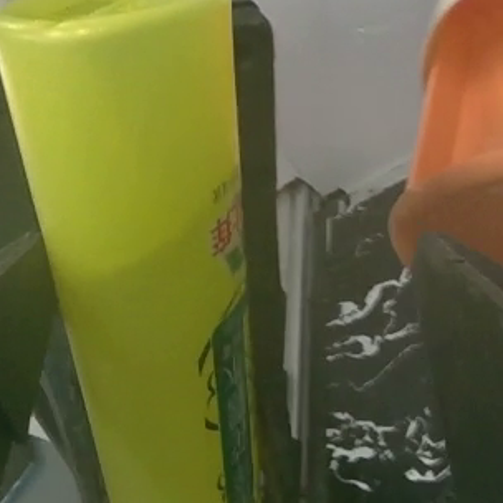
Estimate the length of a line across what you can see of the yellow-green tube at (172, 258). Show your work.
Physical size ≈ 3.7 cm
Edges: (52, 266), (242, 254)
Apparent size = √((242 − 52)² + (266 − 254)²) = 190 px
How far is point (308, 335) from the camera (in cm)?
64.7
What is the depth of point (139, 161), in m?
0.122
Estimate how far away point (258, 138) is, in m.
0.192
